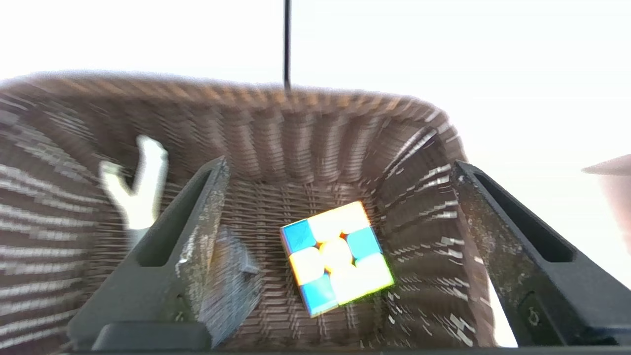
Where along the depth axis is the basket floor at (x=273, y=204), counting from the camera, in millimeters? Estimated at 283 millimeters.
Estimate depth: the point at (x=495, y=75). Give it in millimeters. Looks like 207 millimeters.
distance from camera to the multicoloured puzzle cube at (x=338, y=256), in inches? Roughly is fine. 9 inches, roughly.
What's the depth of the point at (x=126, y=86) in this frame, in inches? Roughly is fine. It's 8 inches away.
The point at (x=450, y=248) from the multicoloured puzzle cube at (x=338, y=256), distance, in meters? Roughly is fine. About 0.08 meters apart.
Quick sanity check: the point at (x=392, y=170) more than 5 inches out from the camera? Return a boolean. True
